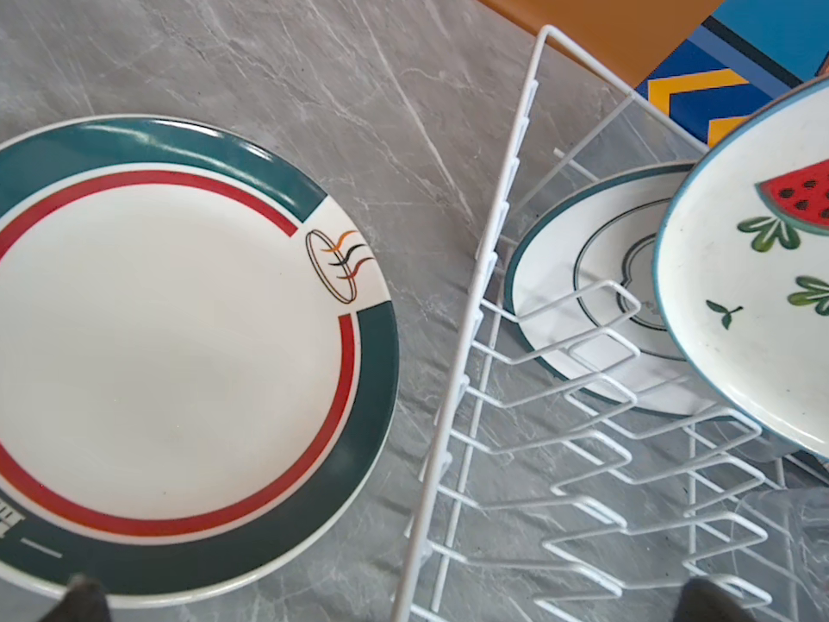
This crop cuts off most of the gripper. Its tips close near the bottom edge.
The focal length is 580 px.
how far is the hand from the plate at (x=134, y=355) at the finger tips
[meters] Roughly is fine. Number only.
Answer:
0.19
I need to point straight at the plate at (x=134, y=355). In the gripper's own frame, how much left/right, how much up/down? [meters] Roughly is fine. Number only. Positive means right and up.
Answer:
[-0.11, -0.05]
